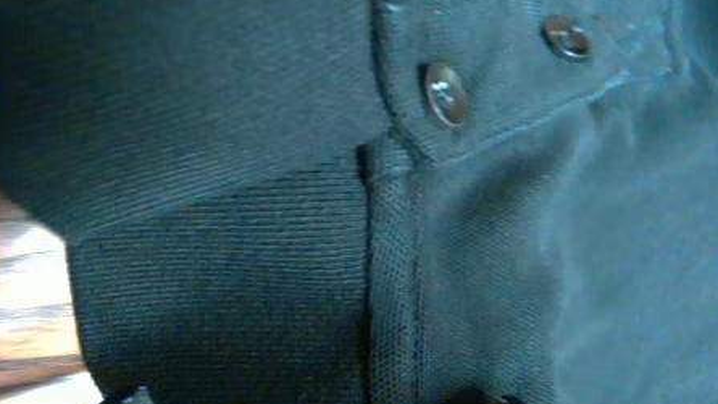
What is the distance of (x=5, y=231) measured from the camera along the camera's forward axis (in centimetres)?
8.8

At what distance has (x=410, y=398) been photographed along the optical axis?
0.098 meters

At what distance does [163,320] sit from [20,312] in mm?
26

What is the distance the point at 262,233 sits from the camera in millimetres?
99

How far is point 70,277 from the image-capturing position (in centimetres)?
9.4

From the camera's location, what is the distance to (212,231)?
99 millimetres

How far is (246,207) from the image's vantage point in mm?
99

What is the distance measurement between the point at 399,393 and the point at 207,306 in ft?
0.132

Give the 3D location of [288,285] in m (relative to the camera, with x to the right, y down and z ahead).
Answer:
(-0.014, 0.016, 0.099)

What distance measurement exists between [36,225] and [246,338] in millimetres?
44

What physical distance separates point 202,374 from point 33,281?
0.036 meters

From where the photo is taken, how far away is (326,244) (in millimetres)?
100

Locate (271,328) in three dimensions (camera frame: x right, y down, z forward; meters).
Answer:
(-0.017, 0.024, 0.099)

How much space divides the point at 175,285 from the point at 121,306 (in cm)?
1.1

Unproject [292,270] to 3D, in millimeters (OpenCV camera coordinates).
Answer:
(-13, 13, 99)

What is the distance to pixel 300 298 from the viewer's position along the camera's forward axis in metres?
0.099

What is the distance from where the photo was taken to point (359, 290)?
100 millimetres
